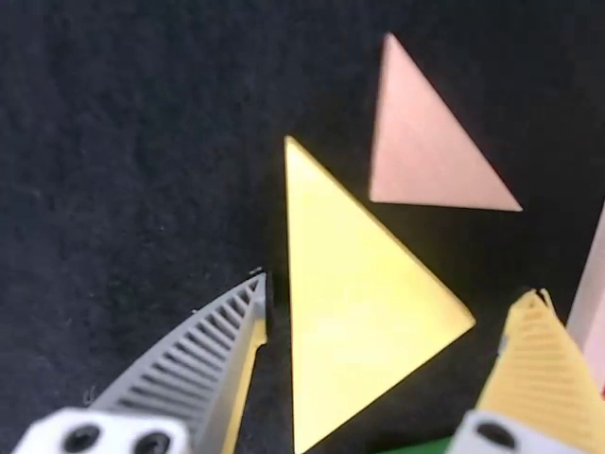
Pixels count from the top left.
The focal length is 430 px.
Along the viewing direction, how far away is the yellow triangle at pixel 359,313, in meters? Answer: 0.112m, roughly.
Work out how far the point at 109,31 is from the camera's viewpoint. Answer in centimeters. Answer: 8.9cm.
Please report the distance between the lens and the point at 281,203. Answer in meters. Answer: Estimated at 0.103m.
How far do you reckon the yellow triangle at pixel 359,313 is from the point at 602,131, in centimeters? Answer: Just about 7.0cm.
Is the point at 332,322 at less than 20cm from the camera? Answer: yes
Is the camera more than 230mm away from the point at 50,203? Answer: no
